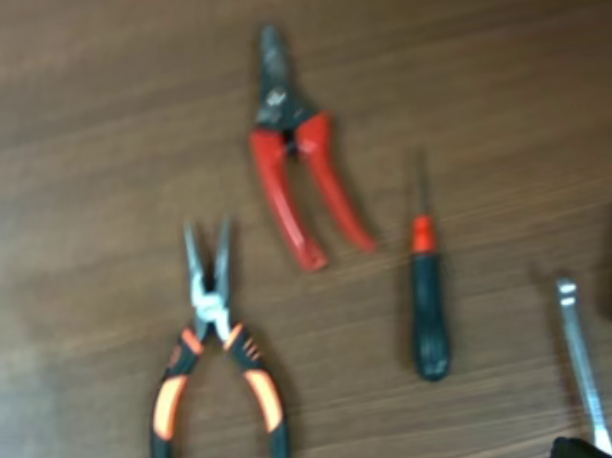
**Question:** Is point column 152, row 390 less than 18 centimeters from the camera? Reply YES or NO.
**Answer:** NO.

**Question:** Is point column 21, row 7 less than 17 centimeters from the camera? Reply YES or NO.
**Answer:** NO.

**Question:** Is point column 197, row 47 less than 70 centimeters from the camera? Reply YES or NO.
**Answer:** YES.

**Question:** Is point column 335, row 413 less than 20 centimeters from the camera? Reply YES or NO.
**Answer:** NO.

